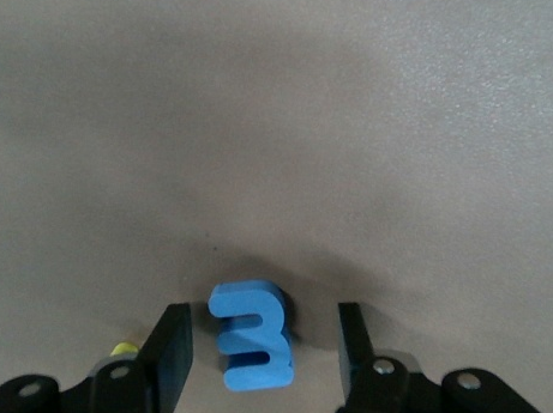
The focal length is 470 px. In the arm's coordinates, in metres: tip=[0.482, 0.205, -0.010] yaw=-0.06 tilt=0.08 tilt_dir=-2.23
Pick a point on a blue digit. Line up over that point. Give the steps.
Blue digit: pixel (256, 342)
Going straight down, the gripper lands at: (263, 324)
Offset right in the picture: about -0.001 m
Offset up in the picture: about 0.000 m
Picture right, in the arm's axes = (cos(yaw), sin(yaw)) = (cos(-0.06), sin(-0.06)) = (0.998, -0.060)
Picture up, in the arm's axes = (-sin(yaw), cos(yaw)) = (0.060, 0.998)
Move = offset right * picture right + offset up * picture up = -0.001 * (0.998, -0.060) + 0.000 * (0.060, 0.998) = (-0.001, 0.000) m
Target = tip + move = (0.482, 0.205) + (-0.001, 0.000) = (0.481, 0.205) m
Length of the move = sqrt((-0.001)^2 + 0.000^2) = 0.001 m
Lined up to begin with (within 0.02 m)? 0.001 < 0.02, so yes
